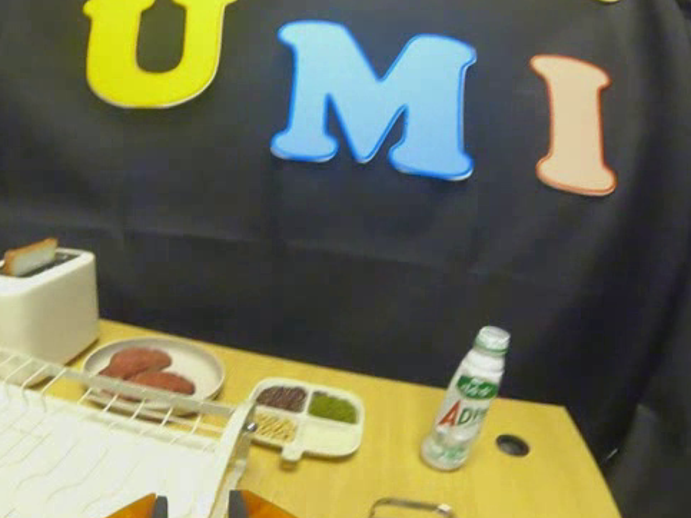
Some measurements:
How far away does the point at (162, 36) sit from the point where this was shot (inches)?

29.3 inches

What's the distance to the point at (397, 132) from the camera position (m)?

0.779 metres

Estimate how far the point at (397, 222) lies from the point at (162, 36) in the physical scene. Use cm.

57.8 centimetres

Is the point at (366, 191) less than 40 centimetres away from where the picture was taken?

No

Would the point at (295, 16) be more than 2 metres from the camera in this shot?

No

